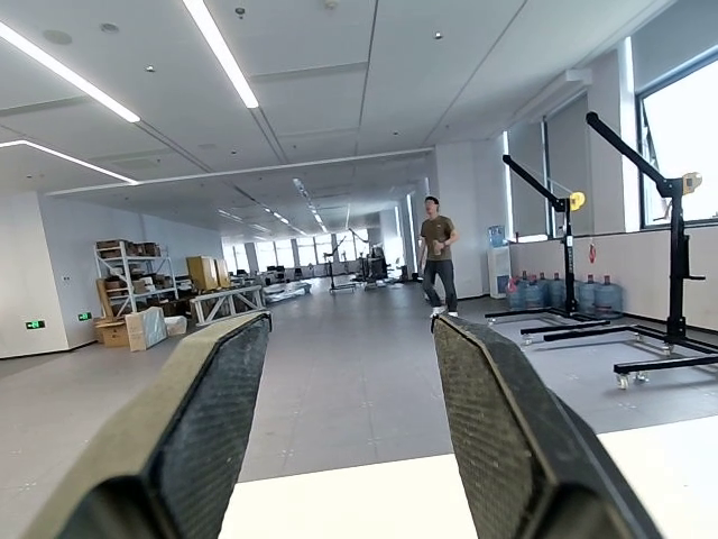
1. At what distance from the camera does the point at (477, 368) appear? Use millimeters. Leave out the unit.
72
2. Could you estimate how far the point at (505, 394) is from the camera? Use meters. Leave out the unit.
0.063
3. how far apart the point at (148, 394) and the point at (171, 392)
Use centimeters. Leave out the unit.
0.4
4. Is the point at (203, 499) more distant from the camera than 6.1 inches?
Nope
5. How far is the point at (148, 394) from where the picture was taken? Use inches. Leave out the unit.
2.4
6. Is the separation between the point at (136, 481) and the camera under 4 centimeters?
Nope
